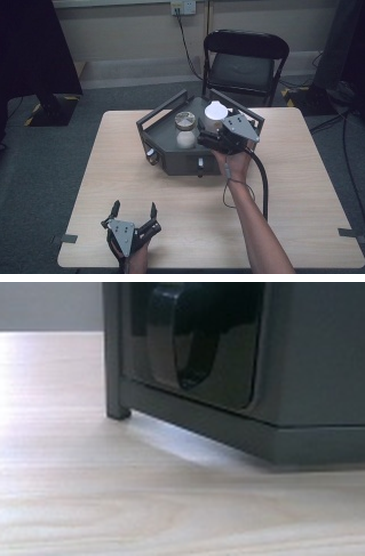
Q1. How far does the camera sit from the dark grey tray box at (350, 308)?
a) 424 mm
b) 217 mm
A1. b) 217 mm

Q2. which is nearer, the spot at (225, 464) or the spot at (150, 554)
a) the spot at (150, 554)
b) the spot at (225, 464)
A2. a) the spot at (150, 554)

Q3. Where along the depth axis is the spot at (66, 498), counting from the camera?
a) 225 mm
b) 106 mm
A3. a) 225 mm

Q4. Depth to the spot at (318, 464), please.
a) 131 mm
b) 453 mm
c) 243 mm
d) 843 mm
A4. c) 243 mm

